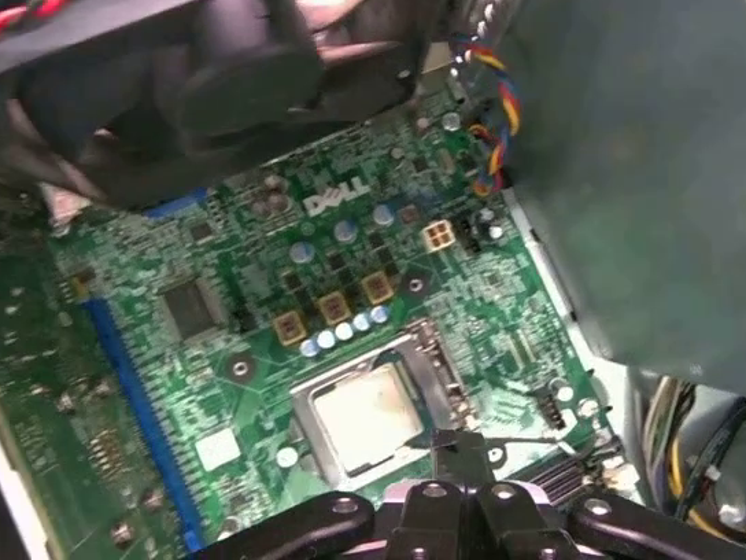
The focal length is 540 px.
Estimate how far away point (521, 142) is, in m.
0.21
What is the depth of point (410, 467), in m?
0.21
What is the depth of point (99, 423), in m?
0.17
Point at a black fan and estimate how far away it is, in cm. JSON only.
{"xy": [150, 100], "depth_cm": 12.1}
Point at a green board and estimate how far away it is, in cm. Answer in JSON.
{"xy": [196, 282], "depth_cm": 20.9}
